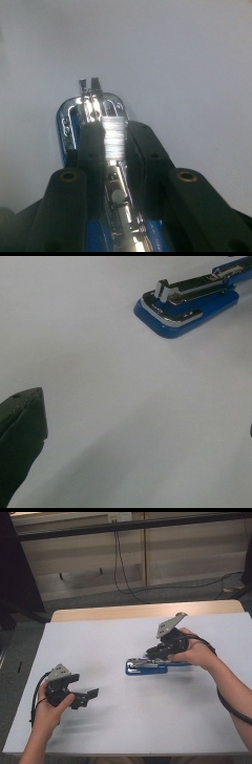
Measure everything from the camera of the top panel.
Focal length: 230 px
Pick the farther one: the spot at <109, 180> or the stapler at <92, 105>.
The stapler at <92, 105>
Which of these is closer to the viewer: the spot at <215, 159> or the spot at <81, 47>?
The spot at <215, 159>
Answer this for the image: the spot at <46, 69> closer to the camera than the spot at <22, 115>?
No
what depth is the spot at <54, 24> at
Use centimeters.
Approx. 25.2 centimetres
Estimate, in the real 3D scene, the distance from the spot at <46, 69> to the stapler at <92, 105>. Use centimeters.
Approx. 9.0 centimetres
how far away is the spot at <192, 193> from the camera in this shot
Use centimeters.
Approx. 6.4 centimetres
